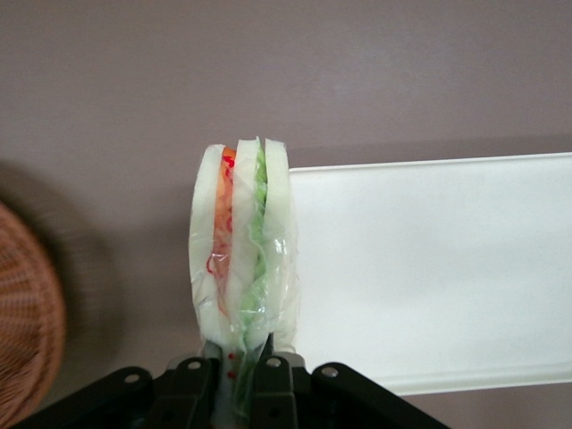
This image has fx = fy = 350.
Of point (260,329) and point (147,130), the one in front from the camera's view is point (260,329).
The segment joining point (267,58) and point (18,37) has a length of 23.3 cm.
The range from the camera to point (267,58) is 33.6 cm.
In this image, the depth of point (18,37) is roughly 32.4 cm.
Comparing how far point (281,85) and point (234,364) are from the camera, the nearer is point (234,364).
